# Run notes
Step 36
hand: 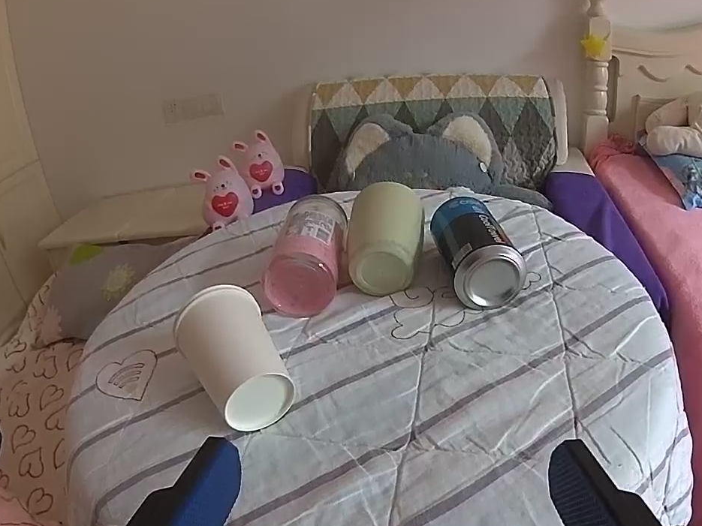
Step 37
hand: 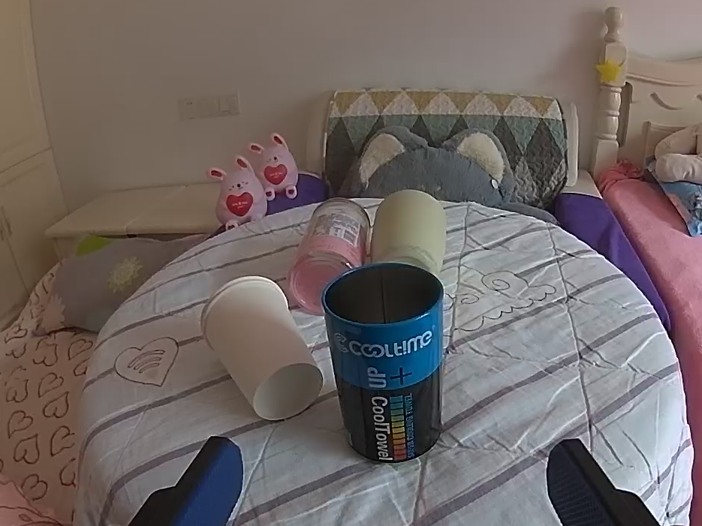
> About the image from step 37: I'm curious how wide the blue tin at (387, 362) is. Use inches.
2.4
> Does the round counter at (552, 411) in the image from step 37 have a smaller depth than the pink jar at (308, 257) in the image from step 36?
yes
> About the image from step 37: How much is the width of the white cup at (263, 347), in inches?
2.4
